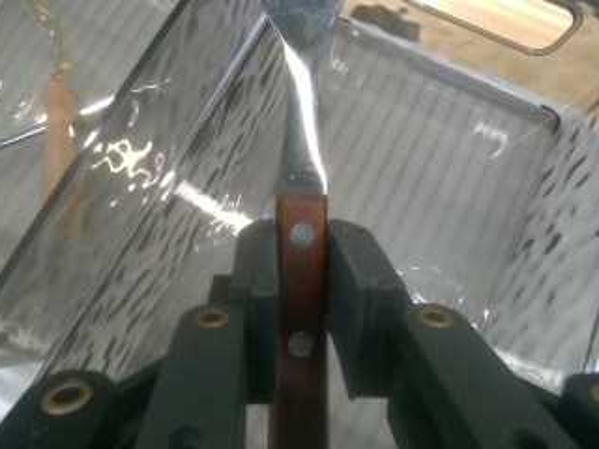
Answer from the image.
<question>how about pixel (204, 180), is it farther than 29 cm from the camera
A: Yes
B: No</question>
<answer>B</answer>
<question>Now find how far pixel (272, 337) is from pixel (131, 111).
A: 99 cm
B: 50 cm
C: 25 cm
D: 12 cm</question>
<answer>D</answer>
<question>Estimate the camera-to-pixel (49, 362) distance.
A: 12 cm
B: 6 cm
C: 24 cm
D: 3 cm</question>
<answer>A</answer>
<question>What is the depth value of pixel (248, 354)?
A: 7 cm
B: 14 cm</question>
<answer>A</answer>
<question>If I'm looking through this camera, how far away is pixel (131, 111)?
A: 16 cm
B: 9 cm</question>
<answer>A</answer>
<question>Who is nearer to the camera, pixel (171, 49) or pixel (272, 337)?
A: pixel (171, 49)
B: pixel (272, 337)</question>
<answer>B</answer>
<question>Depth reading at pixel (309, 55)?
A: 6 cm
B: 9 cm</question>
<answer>B</answer>
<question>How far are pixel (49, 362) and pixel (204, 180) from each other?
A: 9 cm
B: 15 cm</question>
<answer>A</answer>
